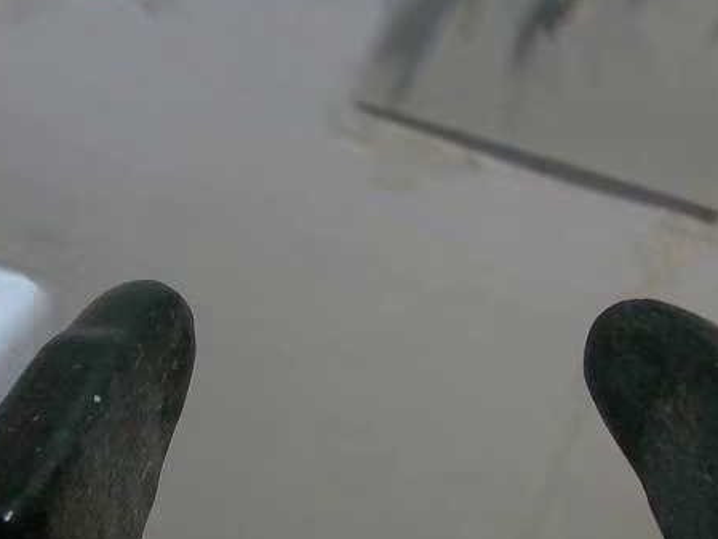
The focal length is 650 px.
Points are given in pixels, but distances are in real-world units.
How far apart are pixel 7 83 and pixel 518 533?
22.67 inches

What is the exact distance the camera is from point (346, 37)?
1.408 ft

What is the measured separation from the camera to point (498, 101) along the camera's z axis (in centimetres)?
44.7

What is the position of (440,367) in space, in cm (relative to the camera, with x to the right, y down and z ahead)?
(6.8, 8.1, 53.8)

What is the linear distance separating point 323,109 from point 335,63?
32mm

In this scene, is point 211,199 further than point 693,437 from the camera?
Yes

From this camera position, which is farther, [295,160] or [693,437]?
[295,160]

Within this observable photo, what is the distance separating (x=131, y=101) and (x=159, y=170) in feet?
0.167

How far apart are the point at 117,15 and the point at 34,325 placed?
21.9 cm

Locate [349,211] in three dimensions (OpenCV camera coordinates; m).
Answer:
(-0.007, -0.043, 0.480)

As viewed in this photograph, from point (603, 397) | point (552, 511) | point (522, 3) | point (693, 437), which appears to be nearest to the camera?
point (693, 437)

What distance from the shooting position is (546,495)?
0.599 meters

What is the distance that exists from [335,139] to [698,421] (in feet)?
1.312

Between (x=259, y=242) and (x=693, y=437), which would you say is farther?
(x=259, y=242)

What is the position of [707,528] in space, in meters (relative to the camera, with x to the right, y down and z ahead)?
(0.040, 0.030, 0.075)

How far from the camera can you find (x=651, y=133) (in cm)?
46.0

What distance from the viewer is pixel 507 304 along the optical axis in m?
0.516

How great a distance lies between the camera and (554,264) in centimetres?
50.3

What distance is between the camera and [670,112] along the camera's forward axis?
1.487 feet

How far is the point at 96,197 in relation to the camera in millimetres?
472

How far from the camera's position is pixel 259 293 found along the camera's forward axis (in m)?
0.506

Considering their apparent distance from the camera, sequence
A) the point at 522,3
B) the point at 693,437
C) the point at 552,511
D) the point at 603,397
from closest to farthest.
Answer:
the point at 693,437
the point at 603,397
the point at 522,3
the point at 552,511

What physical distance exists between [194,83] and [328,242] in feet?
0.485
